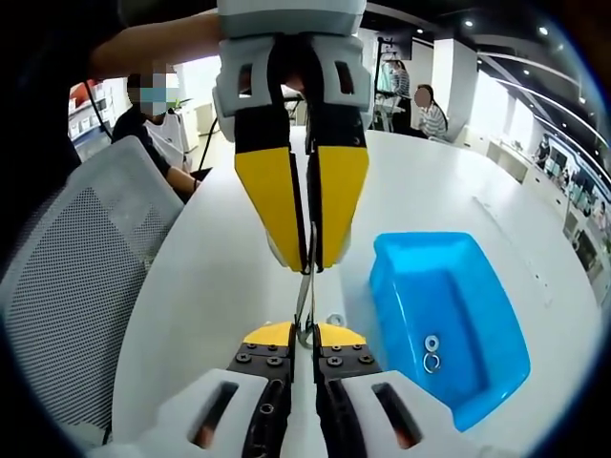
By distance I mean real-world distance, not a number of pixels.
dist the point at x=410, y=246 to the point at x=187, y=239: 25.5 centimetres
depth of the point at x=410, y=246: 16.7 centimetres
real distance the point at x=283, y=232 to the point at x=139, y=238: 26.4 centimetres
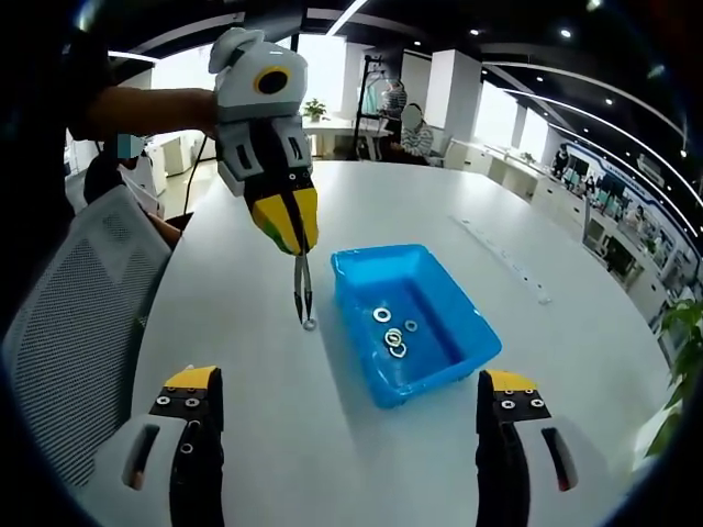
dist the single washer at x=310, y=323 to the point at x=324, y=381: 6.9 centimetres
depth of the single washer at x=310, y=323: 24.1 centimetres
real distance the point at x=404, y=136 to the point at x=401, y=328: 227.7 centimetres
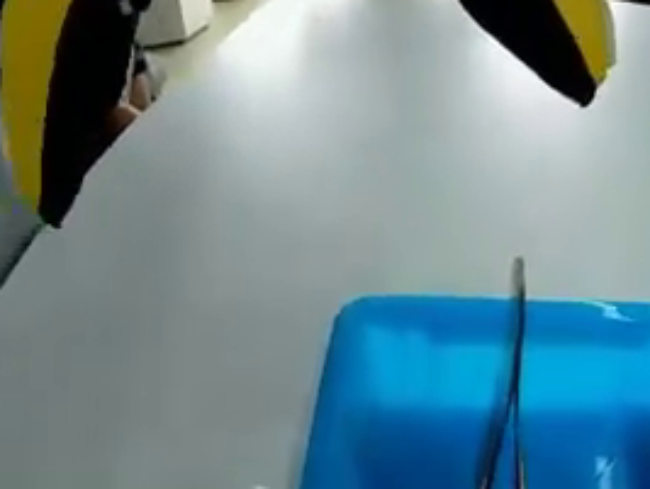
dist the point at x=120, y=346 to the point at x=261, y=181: 13.1 centimetres
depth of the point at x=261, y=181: 31.1 centimetres
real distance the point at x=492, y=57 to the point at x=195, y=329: 34.3 centimetres
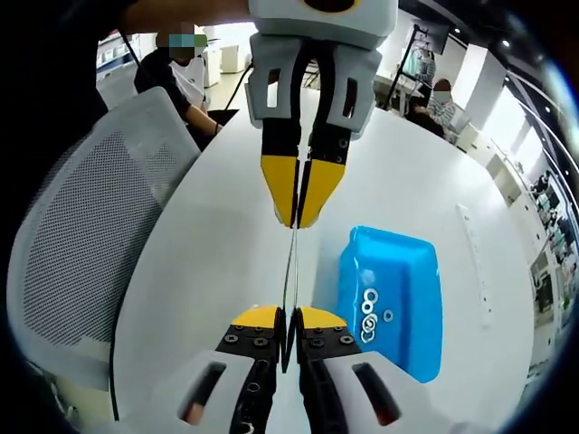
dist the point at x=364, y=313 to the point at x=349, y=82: 21.7 centimetres
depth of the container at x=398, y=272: 22.1 centimetres
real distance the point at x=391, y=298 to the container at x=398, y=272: 4.0 centimetres
